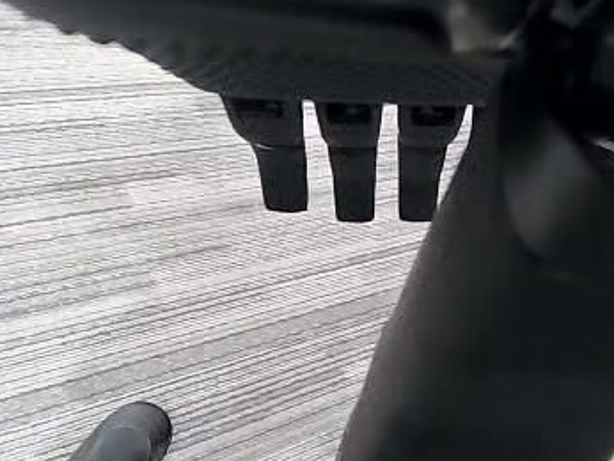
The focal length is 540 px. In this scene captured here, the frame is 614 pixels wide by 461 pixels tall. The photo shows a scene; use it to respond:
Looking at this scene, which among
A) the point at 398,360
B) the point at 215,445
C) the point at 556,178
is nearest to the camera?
the point at 556,178

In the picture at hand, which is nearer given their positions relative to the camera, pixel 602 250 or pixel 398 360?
pixel 602 250

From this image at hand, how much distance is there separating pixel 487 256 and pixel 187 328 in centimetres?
59.9

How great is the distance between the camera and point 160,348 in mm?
616

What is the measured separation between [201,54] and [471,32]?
32 millimetres

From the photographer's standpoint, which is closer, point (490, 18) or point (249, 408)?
point (490, 18)

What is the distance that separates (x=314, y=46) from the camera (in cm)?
6.3

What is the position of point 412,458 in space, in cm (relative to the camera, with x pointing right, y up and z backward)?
(1.6, -3.5, -7.9)

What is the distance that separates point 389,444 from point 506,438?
0.061 ft

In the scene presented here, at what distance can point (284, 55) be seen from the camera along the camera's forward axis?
6.8 centimetres

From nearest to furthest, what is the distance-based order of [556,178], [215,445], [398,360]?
[556,178] → [398,360] → [215,445]

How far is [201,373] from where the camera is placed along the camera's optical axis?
0.61 meters

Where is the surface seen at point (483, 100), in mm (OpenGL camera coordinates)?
(25, 19, -76)

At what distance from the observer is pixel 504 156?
0.06m

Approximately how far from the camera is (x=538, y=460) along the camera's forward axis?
0.236 ft

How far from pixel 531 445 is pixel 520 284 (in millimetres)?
28

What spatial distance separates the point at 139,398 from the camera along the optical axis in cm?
58.9

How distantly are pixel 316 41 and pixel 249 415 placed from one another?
0.59 m

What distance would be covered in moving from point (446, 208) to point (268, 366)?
1.913 ft

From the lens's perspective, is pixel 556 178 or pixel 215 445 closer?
pixel 556 178

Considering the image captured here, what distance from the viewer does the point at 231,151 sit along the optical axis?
73.8 cm

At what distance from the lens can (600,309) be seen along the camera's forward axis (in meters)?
0.06

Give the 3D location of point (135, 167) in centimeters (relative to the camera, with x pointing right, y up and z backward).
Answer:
(-20.0, 7.3, -70.1)
